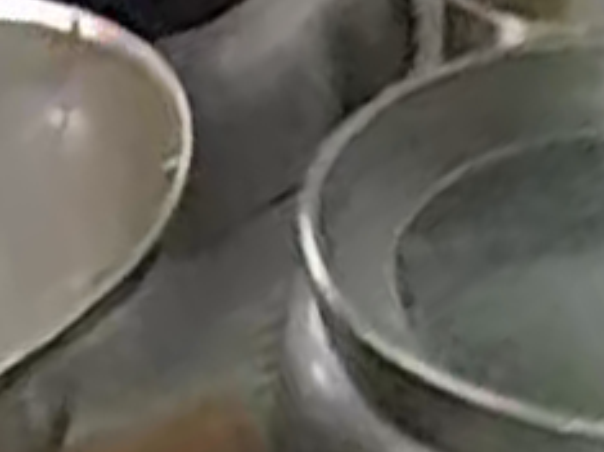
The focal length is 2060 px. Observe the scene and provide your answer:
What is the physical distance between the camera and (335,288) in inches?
37.67

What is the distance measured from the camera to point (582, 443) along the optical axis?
88.7 centimetres

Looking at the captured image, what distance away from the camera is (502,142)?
41.33 inches

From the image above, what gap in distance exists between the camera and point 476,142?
104.7 cm

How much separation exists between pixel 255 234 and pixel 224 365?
0.272 feet

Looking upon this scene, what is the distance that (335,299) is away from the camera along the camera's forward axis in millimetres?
956

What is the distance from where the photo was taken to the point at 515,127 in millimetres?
1054

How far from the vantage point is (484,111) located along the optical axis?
3.464 ft

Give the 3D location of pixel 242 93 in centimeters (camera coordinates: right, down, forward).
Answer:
(-3.6, -7.9, 124.1)

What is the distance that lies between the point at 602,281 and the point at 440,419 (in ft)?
0.341

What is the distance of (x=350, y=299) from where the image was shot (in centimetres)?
95.9

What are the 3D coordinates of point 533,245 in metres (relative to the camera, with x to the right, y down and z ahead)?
(0.114, 0.010, 1.025)

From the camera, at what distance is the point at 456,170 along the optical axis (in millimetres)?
1037

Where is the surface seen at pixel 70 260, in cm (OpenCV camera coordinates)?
(-9.3, 1.4, 82.6)
